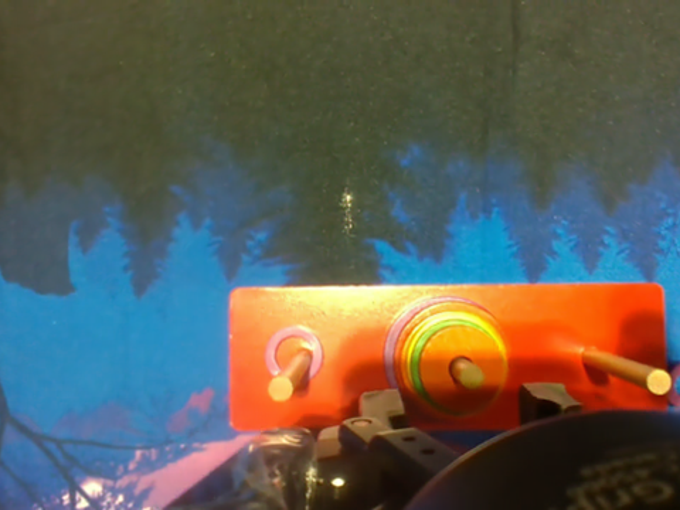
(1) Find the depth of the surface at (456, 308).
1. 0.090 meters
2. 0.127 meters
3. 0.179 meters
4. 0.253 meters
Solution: 4
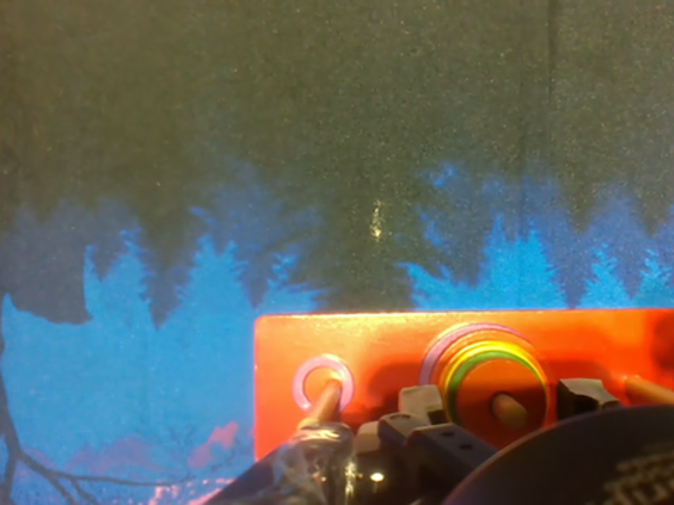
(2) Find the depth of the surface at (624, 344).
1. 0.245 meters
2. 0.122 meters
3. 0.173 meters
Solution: 1
